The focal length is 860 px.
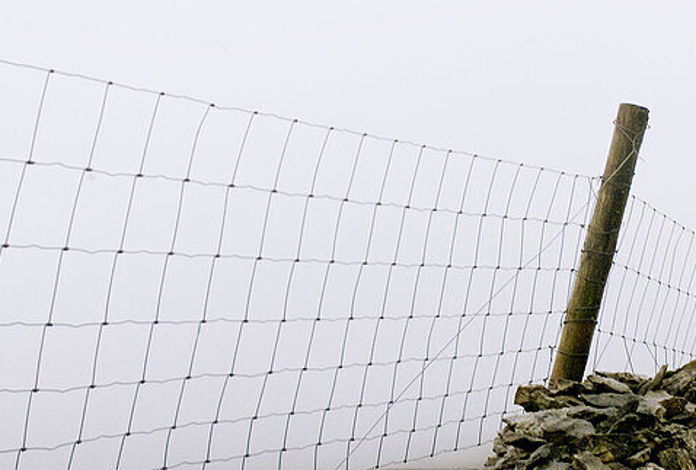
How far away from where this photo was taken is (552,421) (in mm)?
3975

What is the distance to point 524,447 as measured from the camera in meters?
3.97

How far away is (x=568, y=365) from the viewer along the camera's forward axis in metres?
4.34

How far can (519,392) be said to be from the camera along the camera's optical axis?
4.31 metres

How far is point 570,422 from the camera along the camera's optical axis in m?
3.96

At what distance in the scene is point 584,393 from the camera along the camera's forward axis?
4.32 m

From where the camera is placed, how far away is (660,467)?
12.6 feet

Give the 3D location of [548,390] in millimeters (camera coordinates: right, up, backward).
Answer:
(987, -772, -4268)

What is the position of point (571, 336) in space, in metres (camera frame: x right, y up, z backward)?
(1.13, -0.52, -4.36)

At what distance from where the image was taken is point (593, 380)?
14.4ft

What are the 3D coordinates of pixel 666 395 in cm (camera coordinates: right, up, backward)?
(157, -79, -427)

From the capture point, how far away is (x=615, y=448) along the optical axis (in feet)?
12.8
